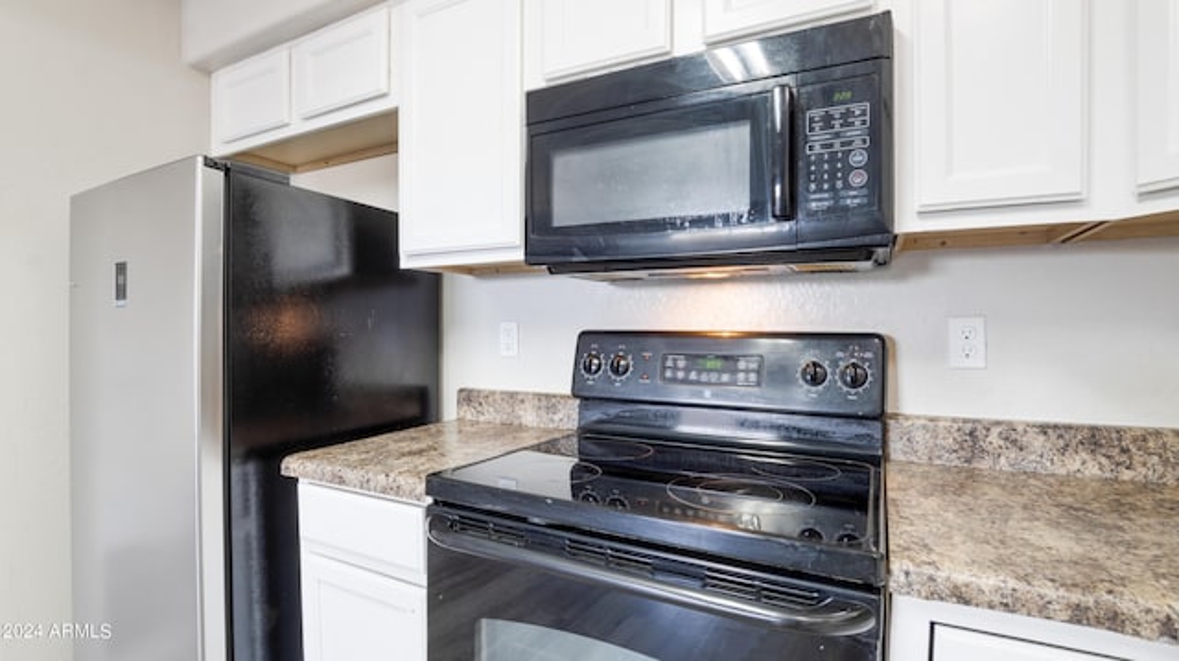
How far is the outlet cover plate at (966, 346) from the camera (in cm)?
123.1
